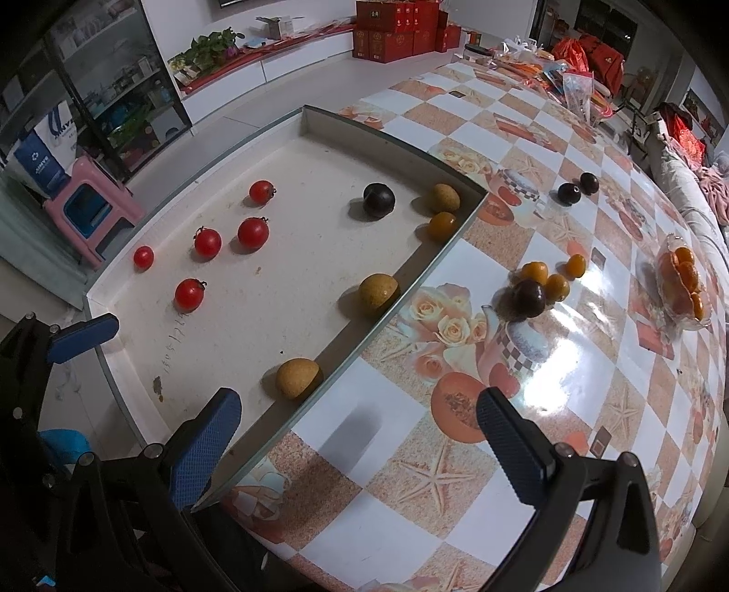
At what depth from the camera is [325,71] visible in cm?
141.3

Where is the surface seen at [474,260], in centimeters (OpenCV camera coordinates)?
(9.1, -4.0, 20.2)

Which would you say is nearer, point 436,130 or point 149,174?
point 436,130

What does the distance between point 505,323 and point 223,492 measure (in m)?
0.220

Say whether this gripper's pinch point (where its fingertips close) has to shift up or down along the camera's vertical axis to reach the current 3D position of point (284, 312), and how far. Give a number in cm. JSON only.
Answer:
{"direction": "up", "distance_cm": 3.6}

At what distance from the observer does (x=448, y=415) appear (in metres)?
0.162

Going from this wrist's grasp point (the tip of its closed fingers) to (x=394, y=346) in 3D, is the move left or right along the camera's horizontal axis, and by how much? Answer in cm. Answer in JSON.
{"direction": "right", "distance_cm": 2.3}

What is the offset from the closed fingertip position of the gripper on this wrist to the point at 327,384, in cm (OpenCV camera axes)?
(-1.6, -0.1, 0.5)

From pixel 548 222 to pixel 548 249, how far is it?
0.036 metres

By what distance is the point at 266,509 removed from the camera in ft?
0.445

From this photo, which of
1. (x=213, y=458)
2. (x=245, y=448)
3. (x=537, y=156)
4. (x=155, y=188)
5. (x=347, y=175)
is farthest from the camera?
(x=155, y=188)

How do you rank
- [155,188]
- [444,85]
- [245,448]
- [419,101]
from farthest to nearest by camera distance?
[155,188] > [444,85] > [419,101] > [245,448]

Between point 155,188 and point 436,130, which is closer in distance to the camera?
point 436,130

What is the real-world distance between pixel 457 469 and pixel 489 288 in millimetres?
130

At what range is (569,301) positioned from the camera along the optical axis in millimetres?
187

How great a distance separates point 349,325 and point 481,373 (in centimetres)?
9.4

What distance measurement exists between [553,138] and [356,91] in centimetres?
146.8

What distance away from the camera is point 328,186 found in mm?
225

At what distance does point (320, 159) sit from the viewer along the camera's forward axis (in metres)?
0.241

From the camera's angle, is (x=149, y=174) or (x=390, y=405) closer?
(x=390, y=405)

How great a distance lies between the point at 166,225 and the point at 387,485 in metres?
0.274

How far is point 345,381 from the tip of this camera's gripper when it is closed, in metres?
0.043

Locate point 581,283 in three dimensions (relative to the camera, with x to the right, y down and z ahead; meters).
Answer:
(0.203, -0.026, 0.193)

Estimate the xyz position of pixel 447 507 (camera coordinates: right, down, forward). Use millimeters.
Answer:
(56, 123, 138)

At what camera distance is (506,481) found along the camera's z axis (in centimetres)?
14.2

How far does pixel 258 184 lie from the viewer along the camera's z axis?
0.204 meters

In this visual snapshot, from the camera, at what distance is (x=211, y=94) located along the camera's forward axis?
108.1 cm
